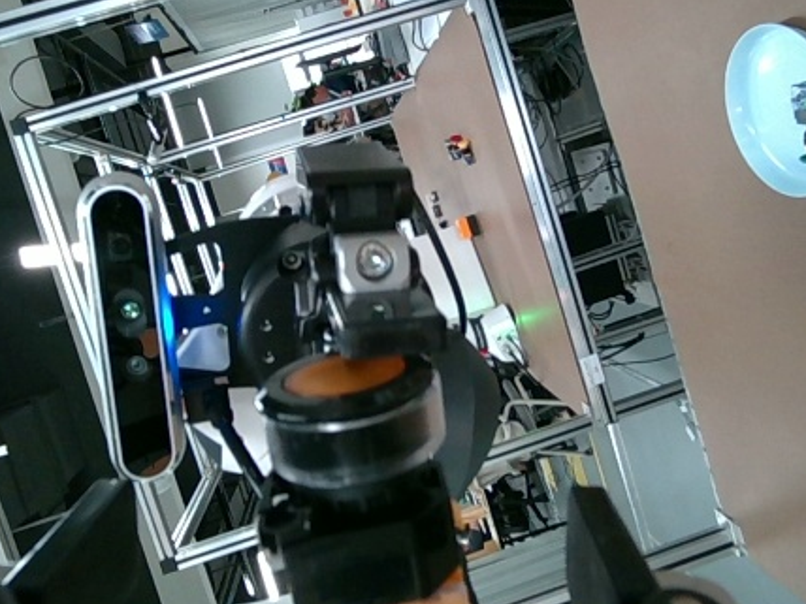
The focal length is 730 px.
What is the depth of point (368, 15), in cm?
186.2
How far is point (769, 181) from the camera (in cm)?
80.5
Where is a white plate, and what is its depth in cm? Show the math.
Location: (774, 55)
Endpoints: (789, 27), (789, 194)
Apparent span = 194 - 27 = 167 px
True span ~ 17.8 cm
Distance = focal length * true span / apparent span = 730 * 17.8 / 167 = 77.8 cm
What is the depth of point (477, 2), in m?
1.858
